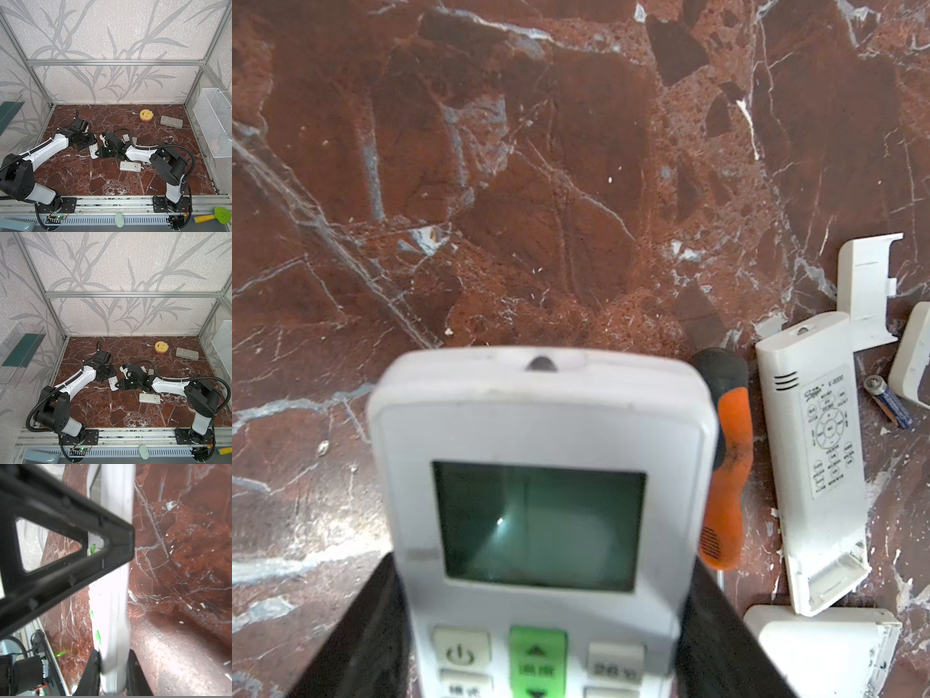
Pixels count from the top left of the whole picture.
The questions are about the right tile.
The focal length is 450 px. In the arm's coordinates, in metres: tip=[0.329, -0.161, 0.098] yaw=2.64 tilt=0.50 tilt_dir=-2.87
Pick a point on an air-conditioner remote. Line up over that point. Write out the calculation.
Air-conditioner remote: pixel (539, 456)
Going straight down, the gripper lands at: (546, 585)
Offset right in the picture: about -0.008 m
Offset up in the picture: about 0.035 m
Picture right, in the arm's axes = (cos(yaw), sin(yaw)) = (cos(2.64), sin(2.64)) = (-0.877, 0.481)
Picture up, in the arm's axes = (-sin(yaw), cos(yaw)) = (-0.481, -0.877)
Move = offset right * picture right + offset up * picture up = -0.008 * (-0.877, 0.481) + 0.035 * (-0.481, -0.877) = (-0.010, -0.035) m
Goal = tip + move = (0.329, -0.161) + (-0.010, -0.035) = (0.319, -0.196) m
Length of the move = sqrt((-0.010)^2 + (-0.035)^2) = 0.036 m
Lined up already (within 0.02 m)? 0.036 >= 0.02, so no
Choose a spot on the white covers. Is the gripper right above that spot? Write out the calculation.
White covers: pixel (918, 351)
Going straight down, the gripper lands at: (546, 585)
Offset right in the picture: about 0.269 m
Offset up in the picture: about 0.017 m
Picture right, in the arm's axes = (cos(yaw), sin(yaw)) = (cos(2.64), sin(2.64)) = (-0.877, 0.481)
Picture up, in the arm's axes = (-sin(yaw), cos(yaw)) = (-0.481, -0.877)
Move = offset right * picture right + offset up * picture up = 0.269 * (-0.877, 0.481) + 0.017 * (-0.481, -0.877) = (-0.244, 0.114) m
Goal = tip + move = (0.329, -0.161) + (-0.244, 0.114) = (0.085, -0.047) m
Length of the move = sqrt((-0.244)^2 + 0.114^2) = 0.269 m
Lined up (within 0.02 m)? 0.269 >= 0.02, so no
